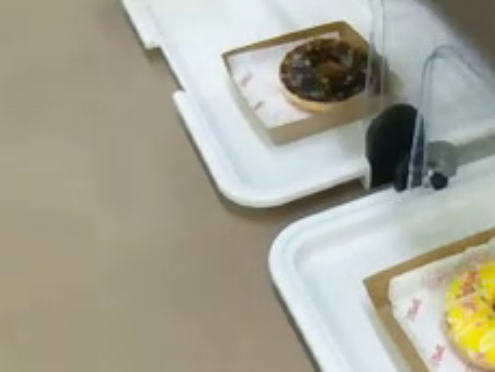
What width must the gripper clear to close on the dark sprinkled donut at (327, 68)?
Close to 8.5 cm.
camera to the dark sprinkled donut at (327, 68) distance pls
The depth is 75.2 cm.
